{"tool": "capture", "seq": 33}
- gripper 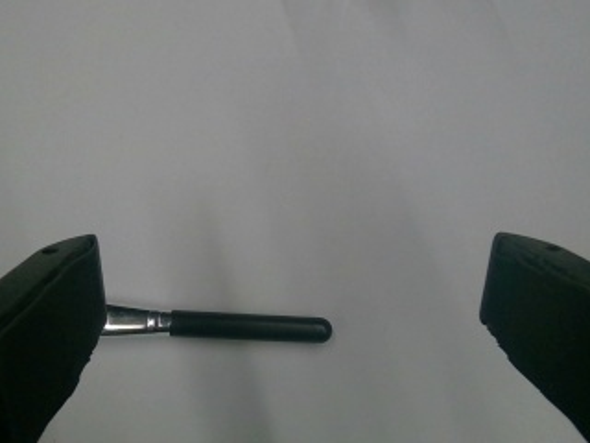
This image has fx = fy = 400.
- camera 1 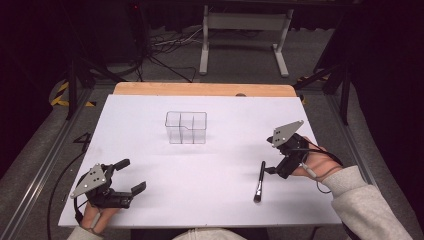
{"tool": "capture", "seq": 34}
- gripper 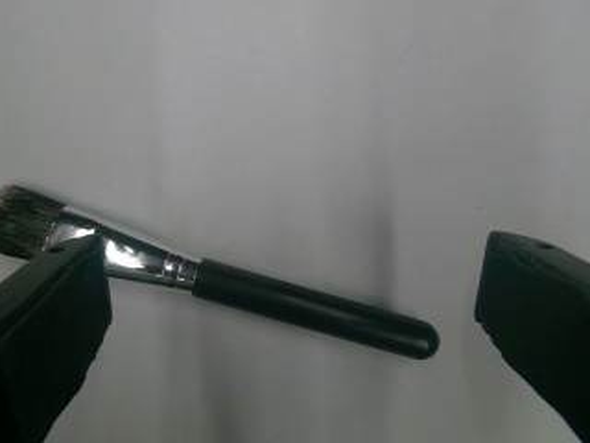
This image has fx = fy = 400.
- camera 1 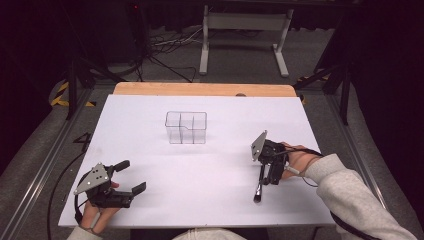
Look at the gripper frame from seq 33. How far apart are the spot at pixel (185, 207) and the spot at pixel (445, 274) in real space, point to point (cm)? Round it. The actual distance between the spot at pixel (185, 207) and the spot at pixel (445, 274) is close to 14 centimetres.
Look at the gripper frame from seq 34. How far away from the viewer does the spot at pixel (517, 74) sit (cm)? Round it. The distance from the camera to the spot at pixel (517, 74) is 13 centimetres.
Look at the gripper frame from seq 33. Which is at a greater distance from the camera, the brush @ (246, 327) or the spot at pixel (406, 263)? Between the brush @ (246, 327) and the spot at pixel (406, 263), the one lying at greater depth is the spot at pixel (406, 263).
